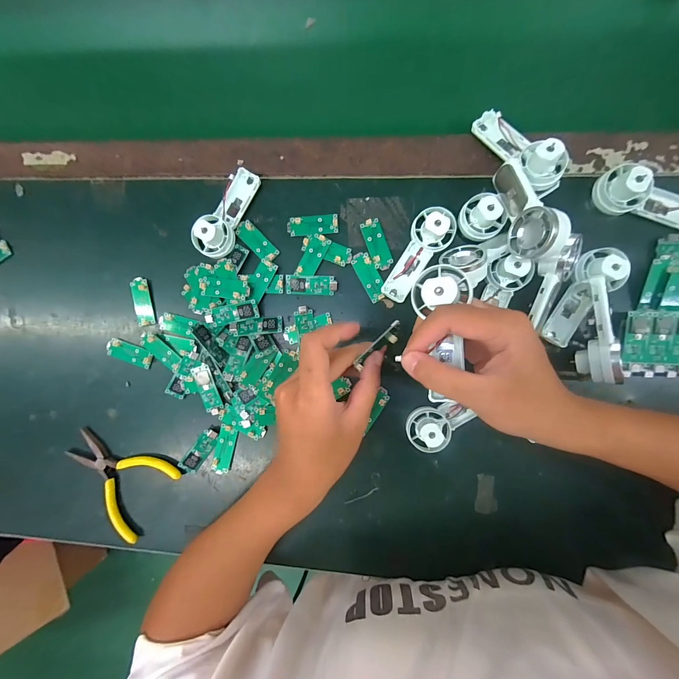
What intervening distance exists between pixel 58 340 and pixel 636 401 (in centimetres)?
58.9

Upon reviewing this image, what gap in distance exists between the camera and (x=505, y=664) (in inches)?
7.65

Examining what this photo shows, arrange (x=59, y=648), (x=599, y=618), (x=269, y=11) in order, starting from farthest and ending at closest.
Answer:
(x=59, y=648) → (x=269, y=11) → (x=599, y=618)

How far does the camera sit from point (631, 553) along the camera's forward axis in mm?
272

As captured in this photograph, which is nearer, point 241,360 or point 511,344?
point 511,344

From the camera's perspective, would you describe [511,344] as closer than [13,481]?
Yes

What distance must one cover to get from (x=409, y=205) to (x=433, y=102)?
0.293m

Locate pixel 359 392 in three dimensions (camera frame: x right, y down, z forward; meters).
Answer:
(0.015, 0.040, 0.227)

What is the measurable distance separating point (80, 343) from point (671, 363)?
57.6cm

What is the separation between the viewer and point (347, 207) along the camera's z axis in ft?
0.998

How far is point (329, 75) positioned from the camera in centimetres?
45.0

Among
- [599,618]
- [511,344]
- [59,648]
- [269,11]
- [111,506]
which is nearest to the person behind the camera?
[511,344]

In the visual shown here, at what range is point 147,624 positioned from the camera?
0.895ft

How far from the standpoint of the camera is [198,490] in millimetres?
318

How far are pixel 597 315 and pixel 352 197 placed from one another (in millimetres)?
241

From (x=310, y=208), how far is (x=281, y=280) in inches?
3.14

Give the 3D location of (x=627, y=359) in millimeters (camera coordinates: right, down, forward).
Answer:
(251, 17, 263)

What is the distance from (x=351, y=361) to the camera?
9.06 inches

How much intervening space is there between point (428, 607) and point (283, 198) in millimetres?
394

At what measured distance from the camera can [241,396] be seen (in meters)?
0.301

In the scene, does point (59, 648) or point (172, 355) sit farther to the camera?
point (59, 648)

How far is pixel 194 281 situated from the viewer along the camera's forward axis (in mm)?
312

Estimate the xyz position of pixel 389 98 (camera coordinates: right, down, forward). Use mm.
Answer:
(78, -376, 471)
